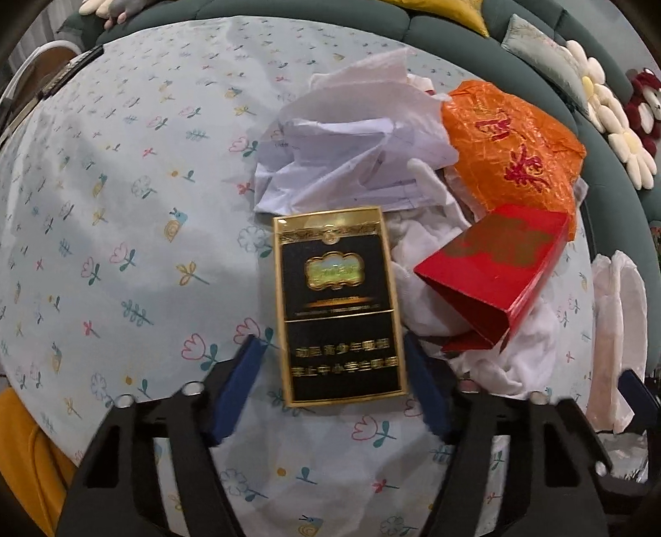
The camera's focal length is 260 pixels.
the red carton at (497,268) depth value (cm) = 8.9
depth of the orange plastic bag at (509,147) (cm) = 12.6
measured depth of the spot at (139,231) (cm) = 12.7
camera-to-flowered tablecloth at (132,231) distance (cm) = 12.7
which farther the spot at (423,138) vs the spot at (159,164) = spot at (159,164)
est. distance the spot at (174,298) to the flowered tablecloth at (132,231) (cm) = 5.8
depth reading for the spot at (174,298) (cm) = 12.0
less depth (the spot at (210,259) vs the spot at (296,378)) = spot at (296,378)
